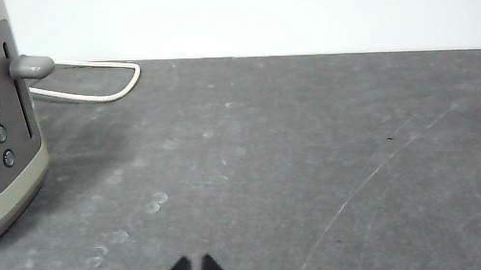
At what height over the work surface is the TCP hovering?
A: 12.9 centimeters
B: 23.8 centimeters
A

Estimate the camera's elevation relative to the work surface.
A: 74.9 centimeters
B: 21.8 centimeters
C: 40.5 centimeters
B

